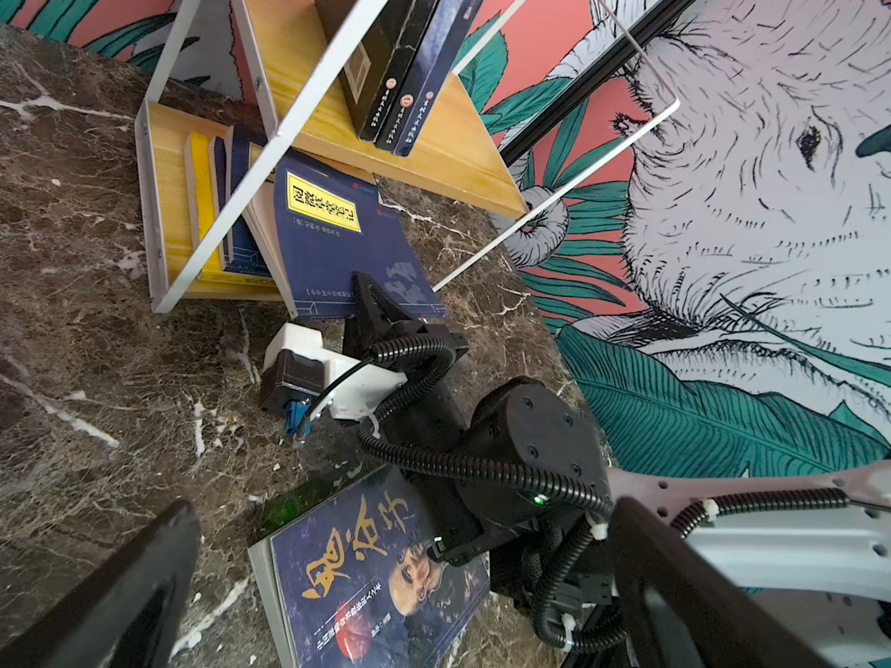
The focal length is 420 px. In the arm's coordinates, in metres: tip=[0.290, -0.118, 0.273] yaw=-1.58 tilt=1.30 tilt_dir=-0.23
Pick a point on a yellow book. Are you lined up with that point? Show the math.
Yellow book: pixel (201, 178)
Spot straight below the gripper: (116, 640)
Gap right in the image ≈ -0.067 m, after correcting for the viewing angle (in raw pixels, the point is right of the landing spot)
Gap up in the image ≈ 0.297 m
Image right, in the arm's axes = (cos(yaw), sin(yaw)) = (cos(-1.58), sin(-1.58)) = (-0.009, -1.000)
Image up, in the arm's axes = (-sin(yaw), cos(yaw)) = (1.000, -0.009)
Move = gap right * image right + gap up * image up = -0.067 * (-0.009, -1.000) + 0.297 * (1.000, -0.009) = (0.298, 0.064) m
Target = tip + move = (0.290, -0.118) + (0.298, 0.064) = (0.588, -0.054) m
Length of the move = sqrt(0.298^2 + 0.064^2) = 0.305 m
Lined up (within 0.02 m)? 0.305 >= 0.02, so no
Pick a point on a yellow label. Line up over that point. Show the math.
Yellow label: pixel (309, 201)
Spot straight below the gripper: (116, 640)
Gap right in the image ≈ 0.015 m
Gap up in the image ≈ 0.272 m
Image right, in the arm's axes = (cos(yaw), sin(yaw)) = (cos(-1.58), sin(-1.58)) = (-0.009, -1.000)
Image up, in the arm's axes = (-sin(yaw), cos(yaw)) = (1.000, -0.009)
Move = gap right * image right + gap up * image up = 0.015 * (-0.009, -1.000) + 0.272 * (1.000, -0.009) = (0.272, -0.017) m
Target = tip + move = (0.290, -0.118) + (0.272, -0.017) = (0.562, -0.135) m
Length of the move = sqrt(0.272^2 + (-0.017)^2) = 0.273 m
Lined up before moving (within 0.02 m)? 0.273 >= 0.02, so no
